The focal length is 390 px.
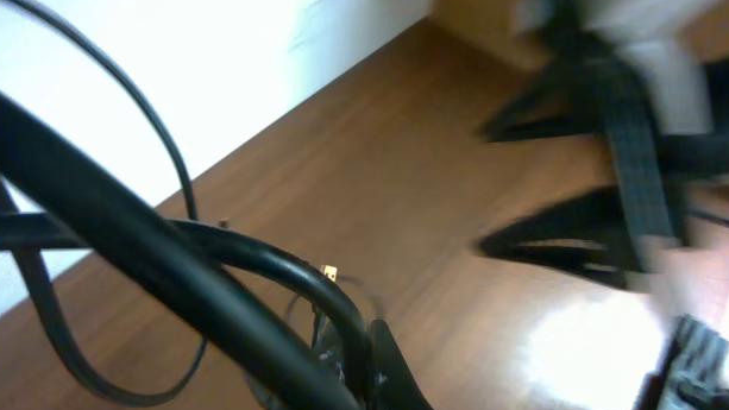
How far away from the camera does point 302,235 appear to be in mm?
619

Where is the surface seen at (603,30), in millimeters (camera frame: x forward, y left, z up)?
(149, -93, 68)

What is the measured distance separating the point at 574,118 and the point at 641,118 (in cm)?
8.1

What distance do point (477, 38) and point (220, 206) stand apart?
2.378ft

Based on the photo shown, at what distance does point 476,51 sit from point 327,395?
3.257 ft

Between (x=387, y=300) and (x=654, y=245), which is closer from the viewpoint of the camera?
(x=654, y=245)

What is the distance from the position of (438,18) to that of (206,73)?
2.194 feet

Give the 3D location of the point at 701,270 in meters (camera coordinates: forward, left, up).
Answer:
(0.649, -0.572, -0.111)

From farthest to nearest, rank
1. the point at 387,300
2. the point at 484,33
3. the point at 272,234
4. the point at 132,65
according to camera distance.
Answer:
the point at 484,33 > the point at 272,234 > the point at 387,300 > the point at 132,65

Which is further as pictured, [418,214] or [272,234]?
[418,214]

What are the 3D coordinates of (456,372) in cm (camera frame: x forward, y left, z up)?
(53.0, -12.6, -23.1)

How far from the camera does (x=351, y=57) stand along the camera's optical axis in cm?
81.5

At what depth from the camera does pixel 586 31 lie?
152 mm

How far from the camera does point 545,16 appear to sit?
15.8cm

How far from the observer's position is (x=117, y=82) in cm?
44.5

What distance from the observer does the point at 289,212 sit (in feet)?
2.098

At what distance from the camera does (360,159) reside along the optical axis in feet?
2.337

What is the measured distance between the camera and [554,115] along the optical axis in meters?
0.250

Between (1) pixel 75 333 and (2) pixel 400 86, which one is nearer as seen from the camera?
(1) pixel 75 333

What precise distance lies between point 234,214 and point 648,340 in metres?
0.672

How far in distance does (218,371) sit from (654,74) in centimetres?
53.9

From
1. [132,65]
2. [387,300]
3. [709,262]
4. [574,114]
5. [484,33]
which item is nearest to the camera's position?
[574,114]

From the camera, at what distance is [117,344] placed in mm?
509
